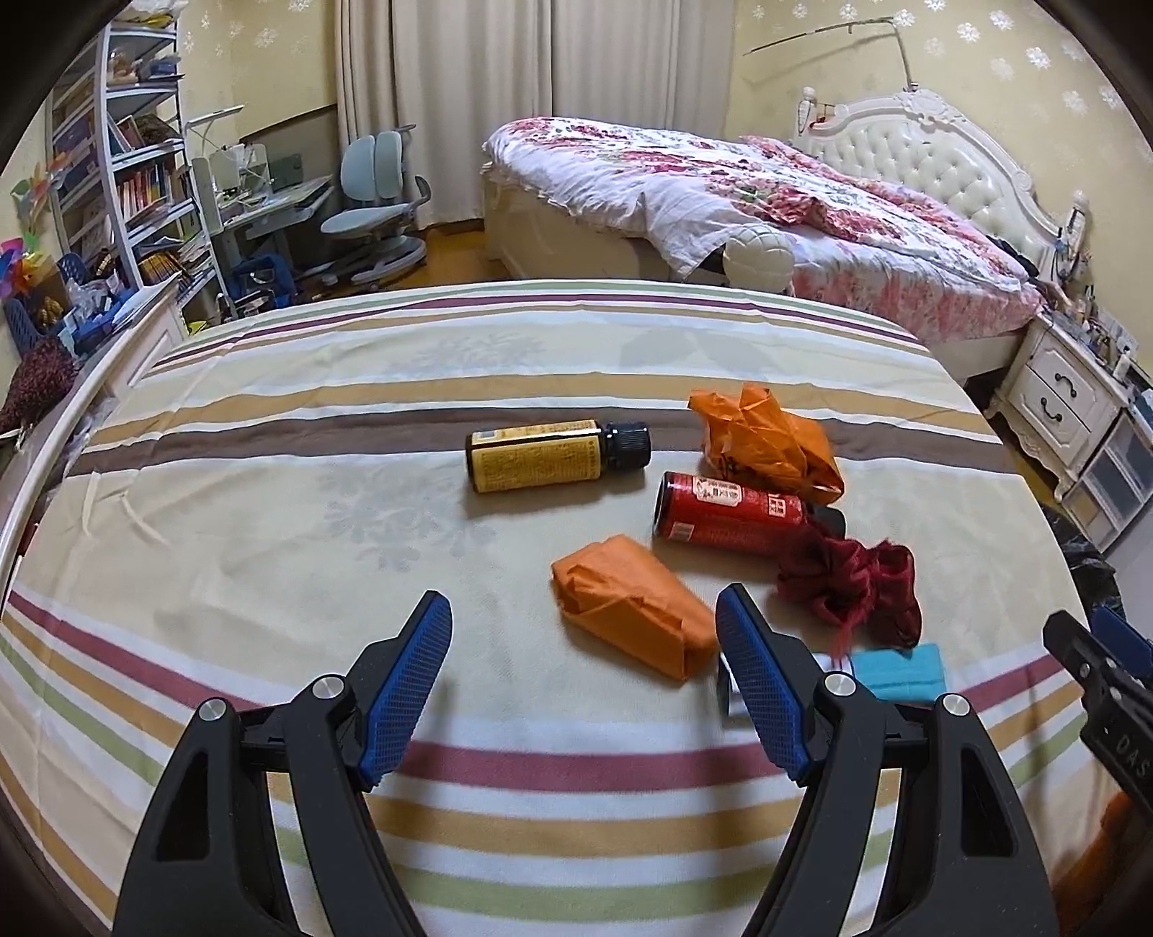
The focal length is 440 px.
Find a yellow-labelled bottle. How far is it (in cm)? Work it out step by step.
Position in the image: (555, 455)
Edge pixels: (466, 464), (650, 443)
Span in pixels = √((650 − 466)² + (464 − 443)²) = 185 px
Real span ≈ 7.1 cm
Distance from the camera = focal length × real span / span in pixels = 440 × 7.1 / 185 = 16.9 cm
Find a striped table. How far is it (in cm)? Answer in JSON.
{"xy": [289, 505], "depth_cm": 16.9}
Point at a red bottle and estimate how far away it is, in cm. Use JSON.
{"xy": [728, 512], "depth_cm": 14.2}
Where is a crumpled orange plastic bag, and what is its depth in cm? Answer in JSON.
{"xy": [764, 440], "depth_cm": 14.6}
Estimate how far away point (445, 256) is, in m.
2.08
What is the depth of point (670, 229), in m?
0.53
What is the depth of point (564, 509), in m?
0.17
